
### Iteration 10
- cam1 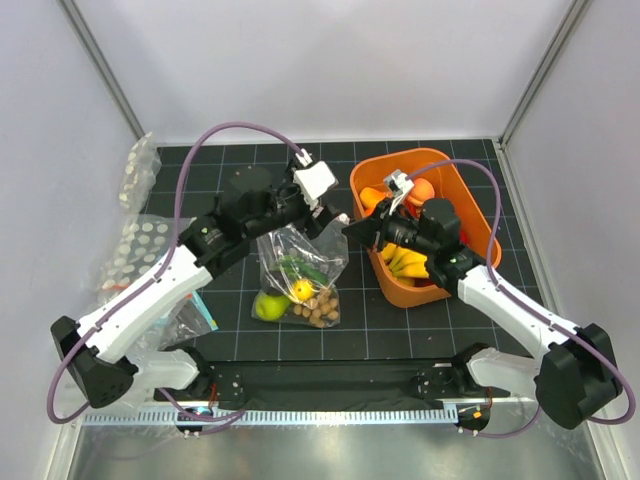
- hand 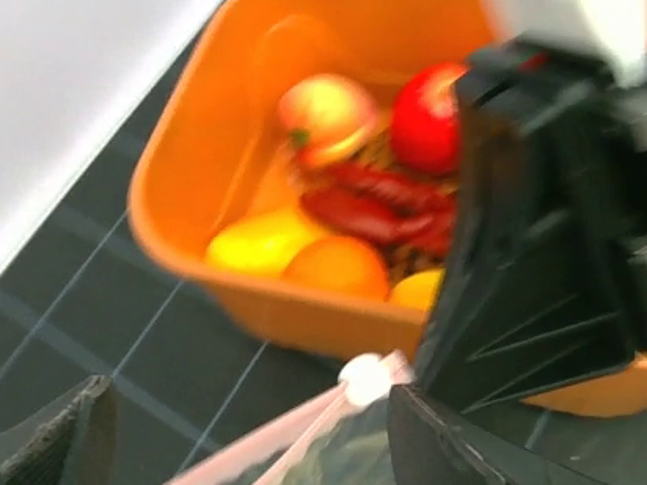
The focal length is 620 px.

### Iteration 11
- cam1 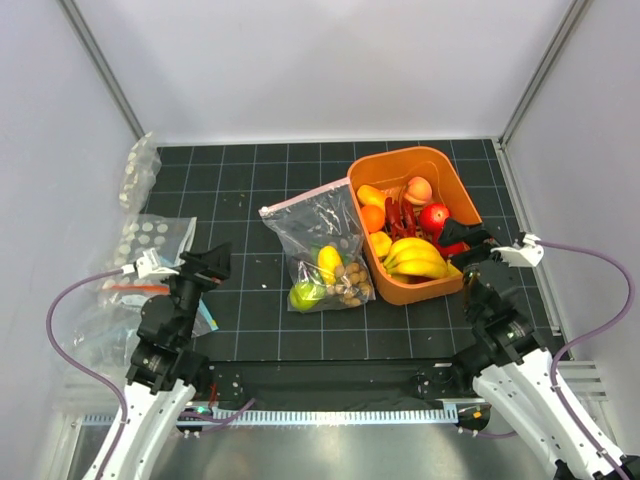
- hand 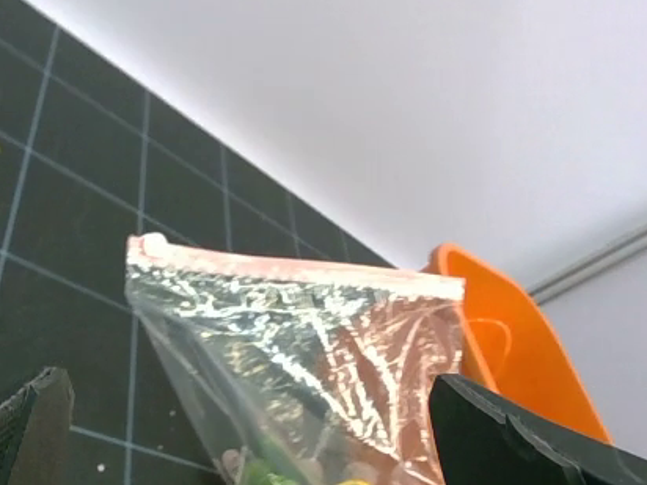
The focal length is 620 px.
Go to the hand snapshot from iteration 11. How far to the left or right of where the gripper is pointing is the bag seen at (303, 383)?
3.1 cm right

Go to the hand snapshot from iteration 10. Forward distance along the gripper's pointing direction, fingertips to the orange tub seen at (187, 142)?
about 31.1 cm

